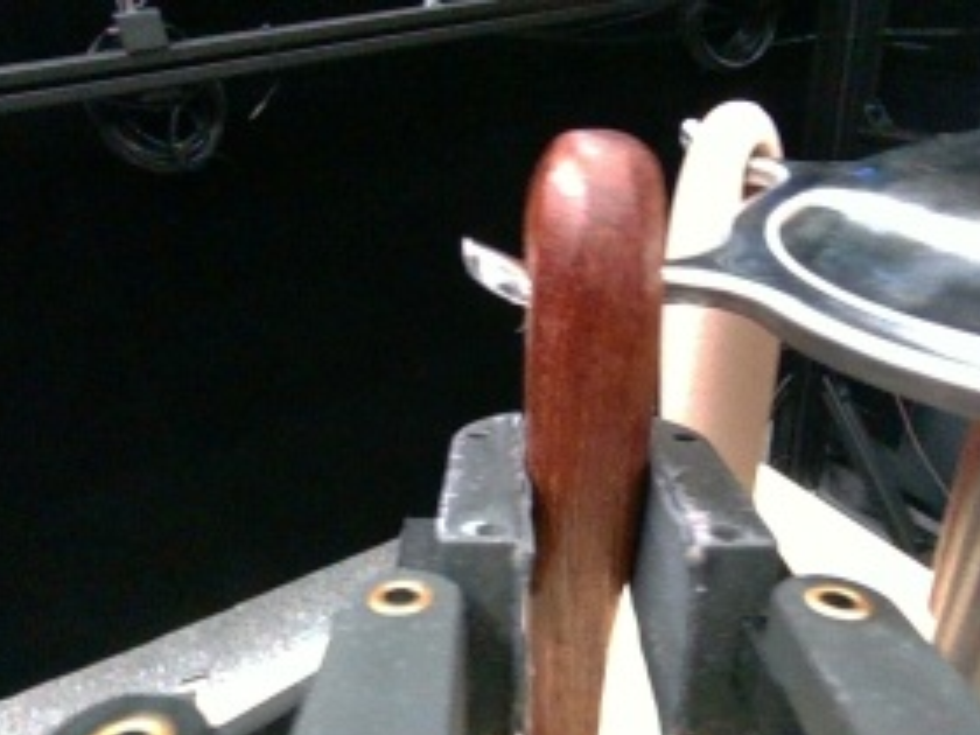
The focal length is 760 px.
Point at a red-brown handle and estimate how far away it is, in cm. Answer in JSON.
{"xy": [596, 201], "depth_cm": 7.6}
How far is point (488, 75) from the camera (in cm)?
99.6
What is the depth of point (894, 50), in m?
1.187
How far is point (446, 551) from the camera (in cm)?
7.6
